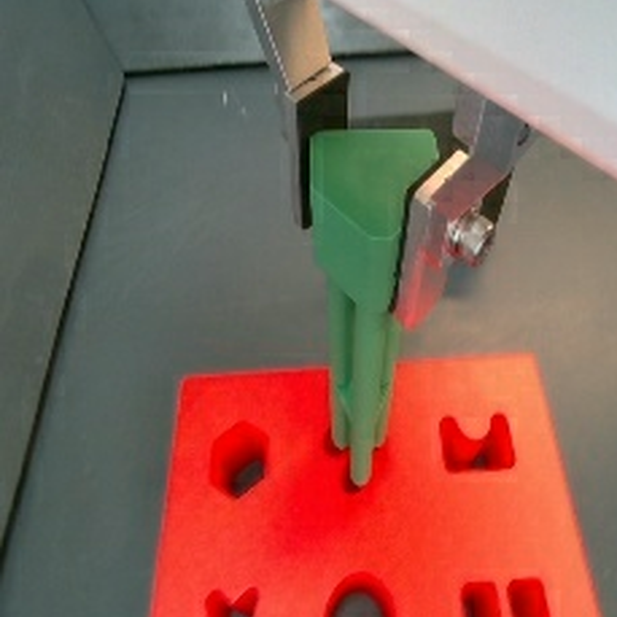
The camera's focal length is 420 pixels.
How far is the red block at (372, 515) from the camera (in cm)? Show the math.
True size ~ 22.7 cm
Opposite edges: (165, 515), (572, 515)
Apparent size = 572 - 165 = 407 px
Distance = focal length * true size / apparent size = 420 * 22.7 / 407 = 23.4 cm
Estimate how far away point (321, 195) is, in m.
0.125
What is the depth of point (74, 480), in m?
0.296
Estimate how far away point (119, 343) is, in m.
0.342
